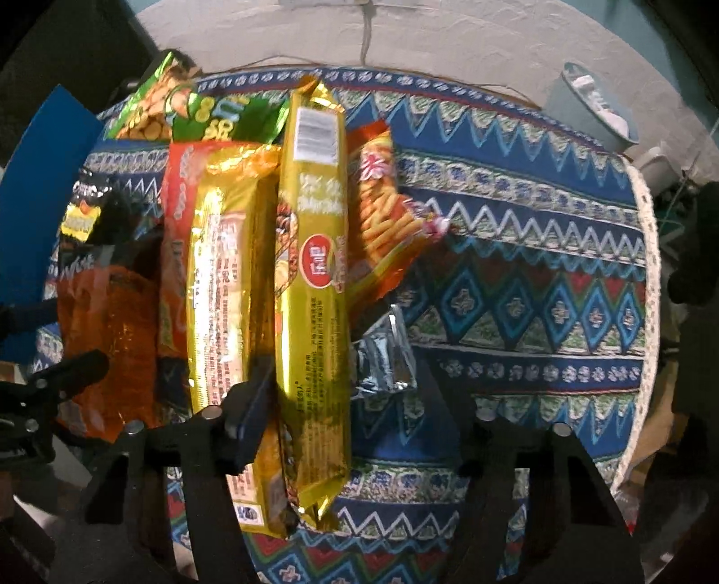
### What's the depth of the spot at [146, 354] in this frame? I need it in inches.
5.8 inches.

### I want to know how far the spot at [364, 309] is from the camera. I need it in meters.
0.137 meters.

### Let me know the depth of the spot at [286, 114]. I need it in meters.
0.177 meters.

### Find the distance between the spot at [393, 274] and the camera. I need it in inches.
5.2 inches.

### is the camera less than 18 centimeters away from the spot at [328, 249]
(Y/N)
Y.

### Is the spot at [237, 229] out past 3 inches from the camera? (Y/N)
Y.

